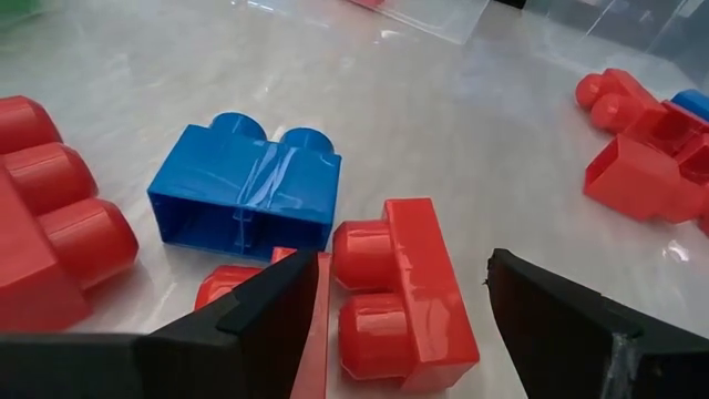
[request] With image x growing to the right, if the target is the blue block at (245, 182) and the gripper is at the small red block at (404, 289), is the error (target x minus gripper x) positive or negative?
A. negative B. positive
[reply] A.
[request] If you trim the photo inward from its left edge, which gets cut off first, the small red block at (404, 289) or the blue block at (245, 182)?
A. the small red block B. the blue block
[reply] B.
